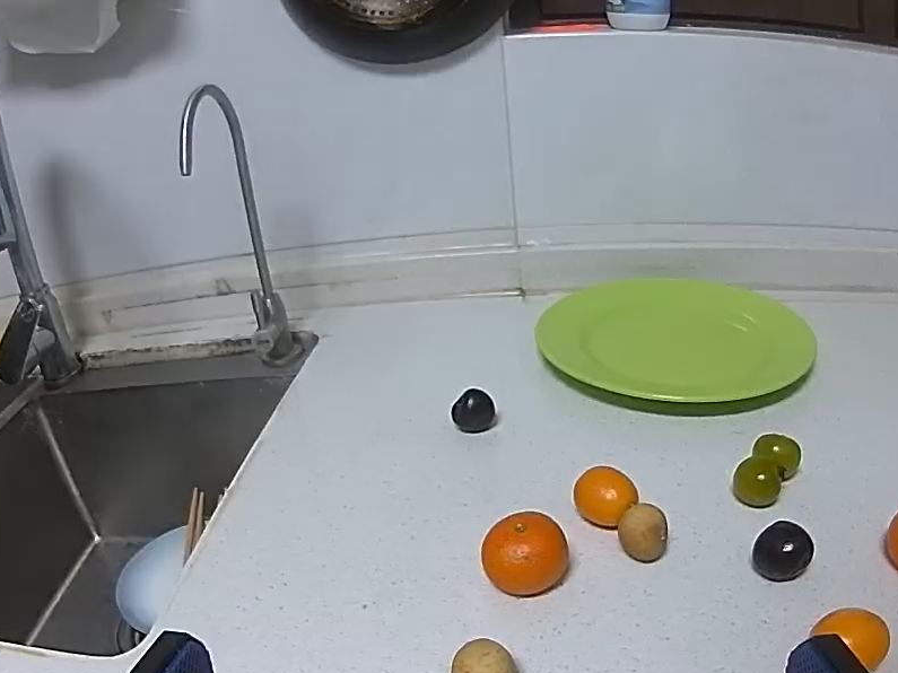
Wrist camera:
Nudge the small dark fruit near x=786, y=549 a little rightward in the picture: are the orange fruit near x=522, y=549 and the small dark fruit near x=786, y=549 then further apart or closer together? -> further apart
Would the left-right distance between the small dark fruit near x=786, y=549 and the orange fruit near x=522, y=549 start shrinking if the small dark fruit near x=786, y=549 rolled toward the left of the picture? -> yes
